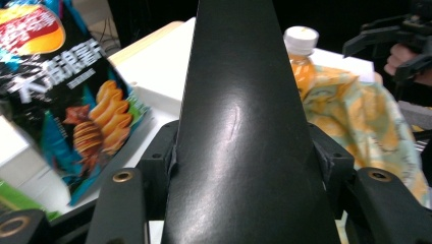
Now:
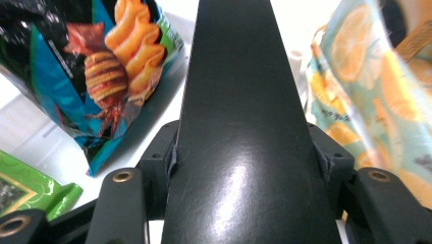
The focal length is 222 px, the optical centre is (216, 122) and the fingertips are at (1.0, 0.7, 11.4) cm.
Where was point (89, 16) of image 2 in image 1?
[80, 101]
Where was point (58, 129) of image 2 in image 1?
[50, 173]
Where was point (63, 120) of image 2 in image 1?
[56, 164]
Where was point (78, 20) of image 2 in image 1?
[74, 104]
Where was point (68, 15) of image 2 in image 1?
[68, 102]
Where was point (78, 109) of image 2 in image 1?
[67, 157]
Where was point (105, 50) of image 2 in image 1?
[89, 120]
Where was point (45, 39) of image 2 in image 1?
[53, 116]
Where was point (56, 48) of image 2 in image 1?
[60, 121]
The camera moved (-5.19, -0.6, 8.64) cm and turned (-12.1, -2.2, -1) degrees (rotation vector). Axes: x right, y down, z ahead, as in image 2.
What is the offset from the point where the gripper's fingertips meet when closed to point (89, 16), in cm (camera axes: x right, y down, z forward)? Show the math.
Match in image 1: (80, 101)
Lens distortion: small
Corrected for the turn = (80, 101) rotated by (12.1, 2.2, 1) degrees = (87, 51)
Parallax in y = 51 − 16 = 35 px
Pixels from centre = 51 − 122 = -71 px
Depth = (focal length × move down − pixels from centre × move ahead) / parallax = (222 × (-0.6) − (-71) × 8.64) / 35 = (-133.2 − (-613.44)) / 35 = 480.24 / 35 = 13.7 cm
Right of the camera ≈ -8.0 cm
Down from the camera ≈ -6.6 cm
From the fingertips = (right, down, depth) − fingertips = (-8.0, -6.6, 13.7) − (1.0, 0.7, 11.4) = (-9.0, -7.3, 2.3) cm
If I closed now, would that point be between the fingertips? no
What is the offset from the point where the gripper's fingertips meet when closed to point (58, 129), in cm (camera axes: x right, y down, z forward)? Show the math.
Match in image 1: (50, 173)
Lens distortion: small
Corrected for the turn = (50, 173) rotated by (12.1, 2.2, 1) degrees = (66, 122)
Parallax in x = 66 − 58 = 8 px, too small to triangulate
Depth ≈ 19.5 cm
Right of the camera = (x − centre x) × depth / focal length = (58 − 216) × 19.5 / 222 = -13.9 cm
Down from the camera = (y − centre y) × depth / focal length = (129 − 122) × 19.5 / 222 = 0.6 cm
From the fingertips = (right, down, depth) − fingertips = (-13.9, 0.6, 19.5) − (1.0, 0.7, 11.4) = (-14.9, -0.1, 8.1) cm
If I closed now, would that point be between the fingertips? no
